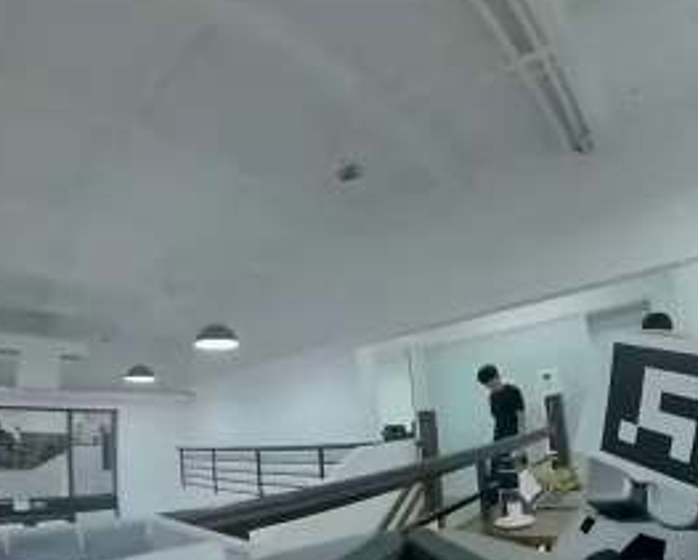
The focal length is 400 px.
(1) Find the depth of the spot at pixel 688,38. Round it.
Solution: Its depth is about 2.0 m.
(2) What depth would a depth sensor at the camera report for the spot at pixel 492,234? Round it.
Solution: About 3.7 m from the camera.
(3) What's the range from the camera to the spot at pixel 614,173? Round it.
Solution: The spot at pixel 614,173 sits about 3.0 m away.
